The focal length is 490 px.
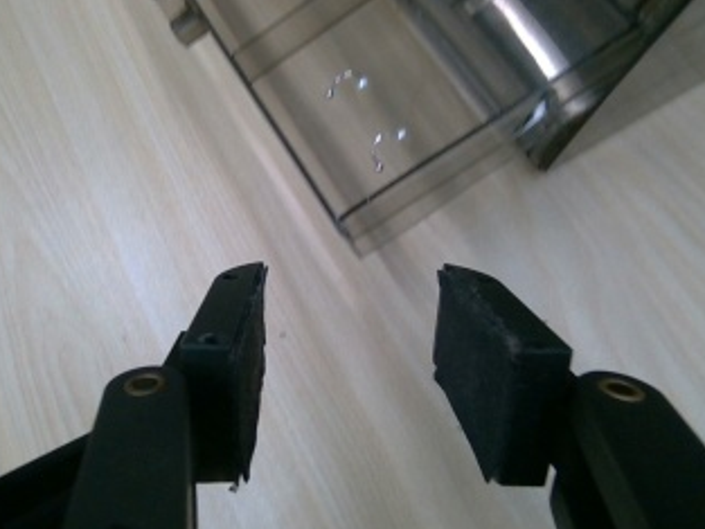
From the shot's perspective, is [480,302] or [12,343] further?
[12,343]

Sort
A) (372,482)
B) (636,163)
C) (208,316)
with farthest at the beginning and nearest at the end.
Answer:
(636,163), (372,482), (208,316)

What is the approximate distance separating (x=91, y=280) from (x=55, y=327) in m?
0.02

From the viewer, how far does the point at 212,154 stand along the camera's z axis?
7.94 inches

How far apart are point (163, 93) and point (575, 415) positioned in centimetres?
20.5

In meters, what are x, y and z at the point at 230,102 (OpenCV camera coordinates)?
(-0.053, -0.070, 0.207)

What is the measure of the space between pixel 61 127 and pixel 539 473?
226 mm

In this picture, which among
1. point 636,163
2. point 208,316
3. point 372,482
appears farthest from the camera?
point 636,163

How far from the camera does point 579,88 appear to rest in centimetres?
15.2

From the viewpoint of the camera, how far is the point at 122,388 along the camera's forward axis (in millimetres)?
63

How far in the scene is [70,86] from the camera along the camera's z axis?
21.2cm

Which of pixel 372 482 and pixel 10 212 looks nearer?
pixel 372 482

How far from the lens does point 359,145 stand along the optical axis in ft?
0.66

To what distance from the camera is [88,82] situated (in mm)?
212

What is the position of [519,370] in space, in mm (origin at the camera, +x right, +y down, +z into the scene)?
(23, 15, 70)

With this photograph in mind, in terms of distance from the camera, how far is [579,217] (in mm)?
191

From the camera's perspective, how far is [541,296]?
185 mm

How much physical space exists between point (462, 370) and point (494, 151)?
0.13 metres

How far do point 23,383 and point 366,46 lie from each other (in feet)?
0.65

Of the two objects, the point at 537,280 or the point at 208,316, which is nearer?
the point at 208,316

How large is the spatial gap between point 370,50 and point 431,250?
0.09 meters

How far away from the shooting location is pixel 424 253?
190 millimetres

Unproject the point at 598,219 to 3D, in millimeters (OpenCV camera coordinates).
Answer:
(90, -17, 191)
